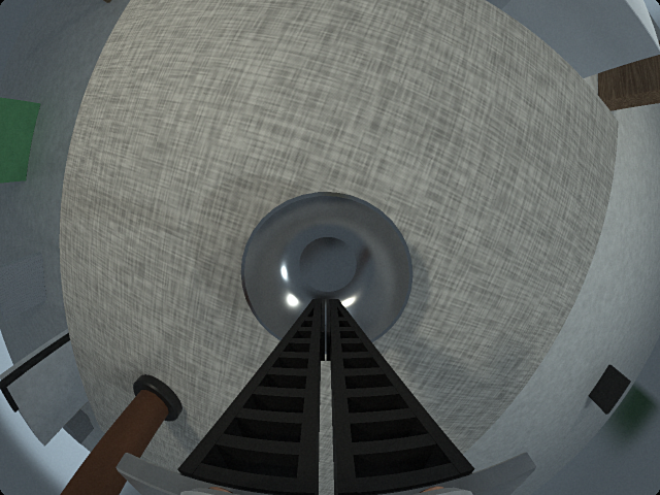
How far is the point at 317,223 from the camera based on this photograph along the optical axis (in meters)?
0.23

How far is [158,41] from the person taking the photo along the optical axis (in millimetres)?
190

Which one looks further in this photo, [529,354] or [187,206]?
[529,354]

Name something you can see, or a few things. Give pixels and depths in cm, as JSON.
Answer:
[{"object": "bowl", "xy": [327, 263], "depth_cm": 24.1}]

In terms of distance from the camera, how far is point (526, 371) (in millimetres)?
276

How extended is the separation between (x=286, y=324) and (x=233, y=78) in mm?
248

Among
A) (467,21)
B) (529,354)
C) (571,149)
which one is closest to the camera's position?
(467,21)

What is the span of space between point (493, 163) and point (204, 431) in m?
0.56

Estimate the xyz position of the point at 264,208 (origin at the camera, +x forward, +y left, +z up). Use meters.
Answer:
(0.235, 0.062, 0.037)

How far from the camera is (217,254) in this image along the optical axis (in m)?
0.25

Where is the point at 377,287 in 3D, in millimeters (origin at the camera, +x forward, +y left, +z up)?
(231, -44, -37)

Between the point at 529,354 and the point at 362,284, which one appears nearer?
the point at 362,284

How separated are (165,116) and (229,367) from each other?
1.008 feet

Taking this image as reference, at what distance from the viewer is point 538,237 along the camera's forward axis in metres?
0.23

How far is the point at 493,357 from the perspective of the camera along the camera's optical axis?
0.27 meters

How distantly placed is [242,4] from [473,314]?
1.463ft

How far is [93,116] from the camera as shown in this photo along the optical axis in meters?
0.21

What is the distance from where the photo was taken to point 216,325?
0.27 metres
